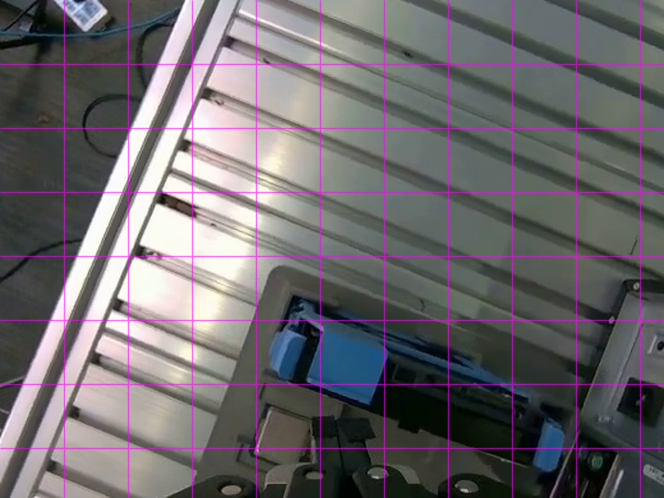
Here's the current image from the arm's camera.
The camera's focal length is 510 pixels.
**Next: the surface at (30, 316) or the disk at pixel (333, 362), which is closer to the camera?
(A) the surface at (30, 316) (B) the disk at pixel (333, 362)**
(B)

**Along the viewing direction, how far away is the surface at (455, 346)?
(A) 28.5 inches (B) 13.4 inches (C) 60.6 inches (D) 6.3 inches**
(B)

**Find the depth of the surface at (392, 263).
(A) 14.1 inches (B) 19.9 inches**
(A)

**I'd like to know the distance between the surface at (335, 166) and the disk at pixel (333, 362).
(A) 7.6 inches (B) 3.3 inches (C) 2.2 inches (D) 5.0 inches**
(A)

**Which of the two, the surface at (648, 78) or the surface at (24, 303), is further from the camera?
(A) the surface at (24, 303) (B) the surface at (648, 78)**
(A)

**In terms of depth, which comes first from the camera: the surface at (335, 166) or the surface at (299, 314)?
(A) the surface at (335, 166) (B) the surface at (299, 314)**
(B)

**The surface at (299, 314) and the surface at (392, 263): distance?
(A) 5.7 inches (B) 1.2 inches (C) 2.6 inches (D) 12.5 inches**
(A)

